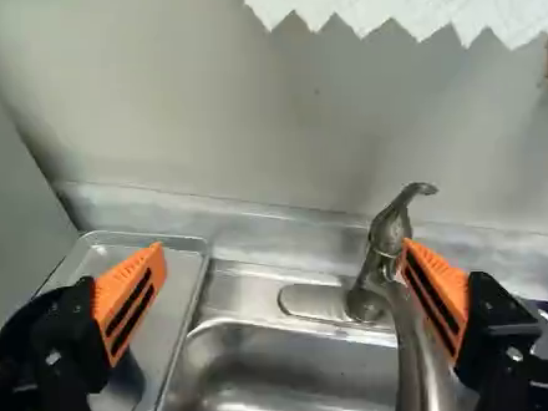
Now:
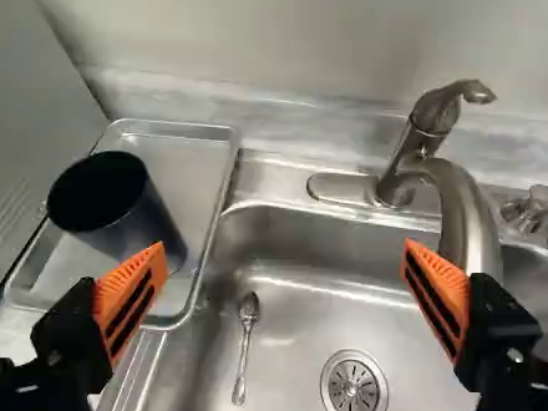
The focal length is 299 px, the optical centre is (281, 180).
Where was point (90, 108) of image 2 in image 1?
[59, 223]
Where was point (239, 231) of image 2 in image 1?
[208, 352]
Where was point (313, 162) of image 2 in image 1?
[285, 273]
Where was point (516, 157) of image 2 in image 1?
[479, 263]
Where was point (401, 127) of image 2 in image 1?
[365, 239]
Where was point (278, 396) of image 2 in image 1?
out of view
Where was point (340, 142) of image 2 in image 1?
[311, 251]
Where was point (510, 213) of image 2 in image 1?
hidden
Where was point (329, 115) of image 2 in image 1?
[297, 226]
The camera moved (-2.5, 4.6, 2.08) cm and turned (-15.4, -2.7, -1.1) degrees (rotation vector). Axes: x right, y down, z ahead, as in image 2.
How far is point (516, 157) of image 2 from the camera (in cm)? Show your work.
Same point in image 1: (479, 263)
Lens distortion: small
Corrected for the turn = (479, 263) rotated by (15.4, 2.7, 1.1) degrees = (491, 186)
Disparity in y = 186 - 157 = 29 px
Pixels from centre = 186 - 180 = 6 px
Depth = (focal length * move down - pixels from centre * move ahead) / disparity = (299 * 4.6 - 6 * 2.08) / 29 = (1375.4 - 12.48) / 29 = 1362.92 / 29 = 47.0 cm
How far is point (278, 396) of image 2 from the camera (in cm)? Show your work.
Same point in image 1: out of view, so can't triangulate
Depth: about 49.6 cm
